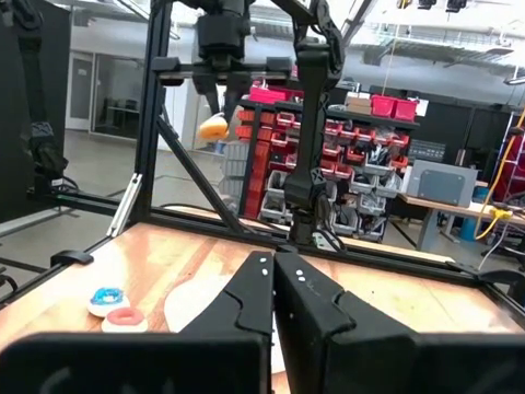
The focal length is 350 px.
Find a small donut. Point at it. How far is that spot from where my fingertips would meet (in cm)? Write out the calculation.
Where the fingertips would meet: at (271, 258), depth ≈ 10.9 cm
Small donut: at (109, 299), depth ≈ 44.0 cm
Forward = object depth − fingertip depth = 44.0 − 10.9 = 33.1 cm
Right of the fingertips ≈ -16.9 cm
Down from the fingertips ≈ 10.7 cm
Distance = √(forward² + right² + down²) = √(33.1² + (-16.9)² + 10.7²) = 38.7 cm
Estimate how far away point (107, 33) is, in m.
4.605
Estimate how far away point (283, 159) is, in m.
2.299
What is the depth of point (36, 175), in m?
0.830
